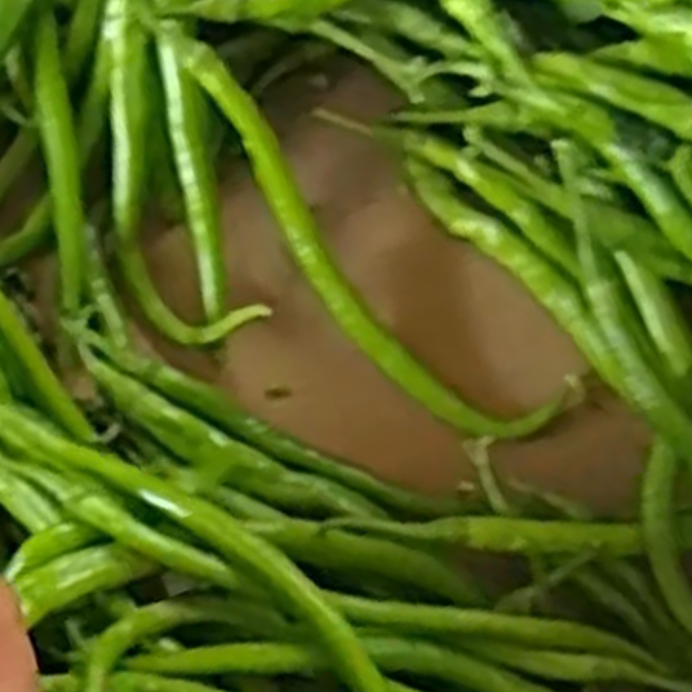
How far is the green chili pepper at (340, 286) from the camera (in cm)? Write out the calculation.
Endpoints: (178, 46), (567, 412)
Actual size ~ 23.6 cm
Apparent size = sqrt((567 - 178)**2 + (412 - 46)**2) = 534 px
Focal length ~ 1320 px
Distance = focal length * actual size / apparent size = 1320 * 23.6 / 534 = 58.3 cm
